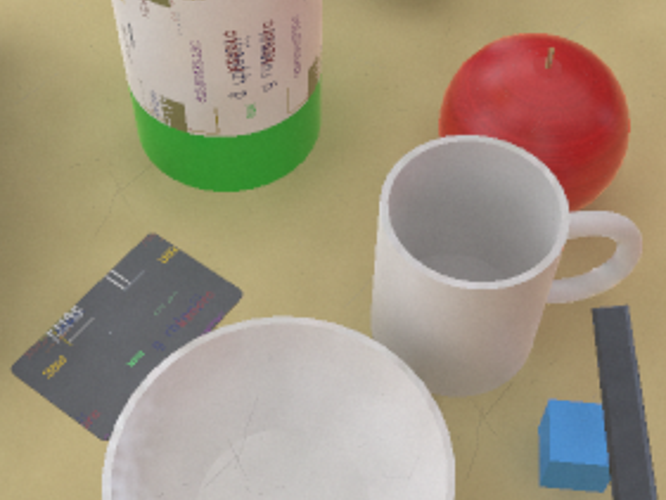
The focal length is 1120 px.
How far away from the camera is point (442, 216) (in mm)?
470

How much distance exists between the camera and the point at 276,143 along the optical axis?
1.638ft

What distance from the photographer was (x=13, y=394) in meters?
0.46

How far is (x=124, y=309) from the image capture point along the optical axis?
0.48 m

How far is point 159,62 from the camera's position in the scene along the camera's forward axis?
0.45m

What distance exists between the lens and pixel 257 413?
17.57 inches

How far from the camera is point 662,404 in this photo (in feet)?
1.51

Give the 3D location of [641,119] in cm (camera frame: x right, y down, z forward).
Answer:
(15.2, -6.4, 54.6)

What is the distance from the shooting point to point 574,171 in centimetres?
45.8
